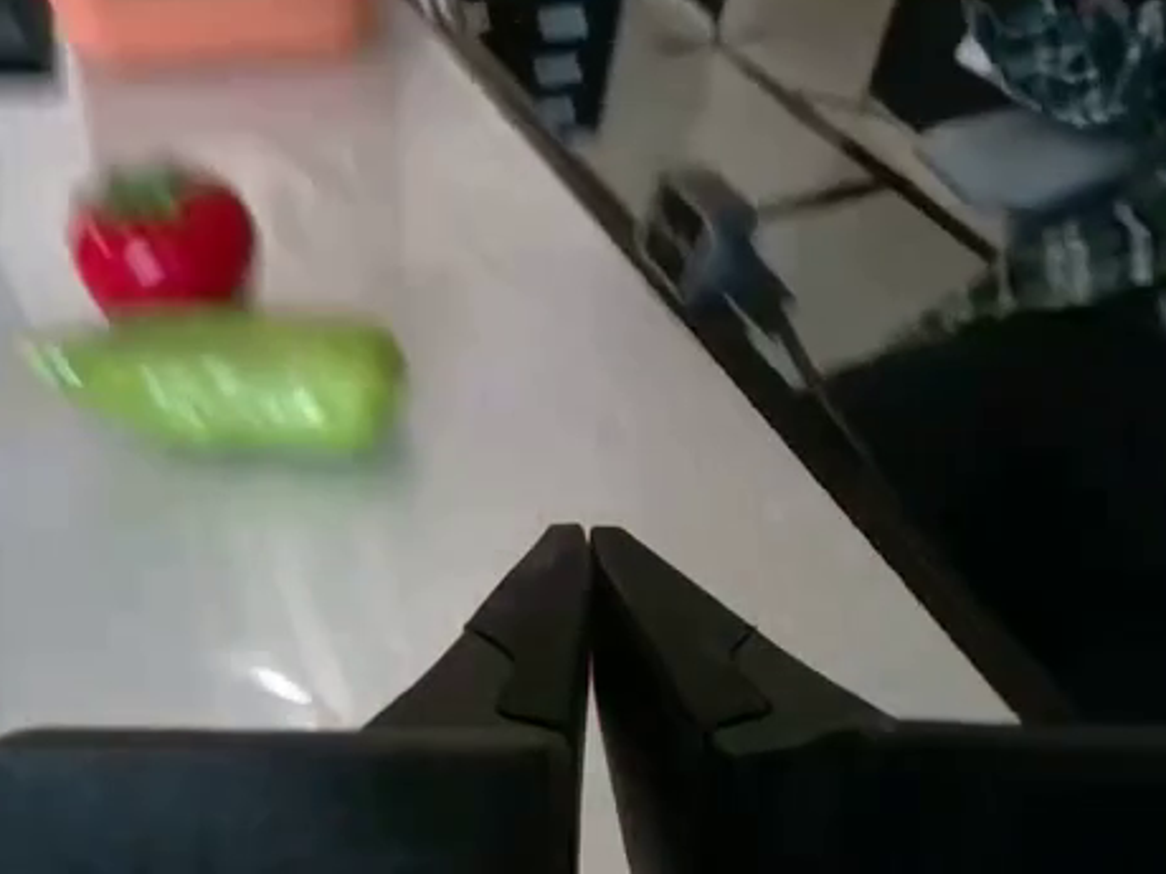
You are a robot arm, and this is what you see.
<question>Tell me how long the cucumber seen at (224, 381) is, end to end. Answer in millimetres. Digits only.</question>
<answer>127</answer>
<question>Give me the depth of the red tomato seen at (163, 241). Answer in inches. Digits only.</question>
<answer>11.7</answer>
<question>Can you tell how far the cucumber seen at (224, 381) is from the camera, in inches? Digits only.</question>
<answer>10.9</answer>
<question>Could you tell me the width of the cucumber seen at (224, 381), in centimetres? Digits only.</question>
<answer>4.9</answer>
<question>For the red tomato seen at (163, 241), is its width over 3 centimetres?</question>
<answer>Yes.</answer>
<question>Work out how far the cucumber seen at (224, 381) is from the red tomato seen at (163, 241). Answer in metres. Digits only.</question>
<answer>0.062</answer>
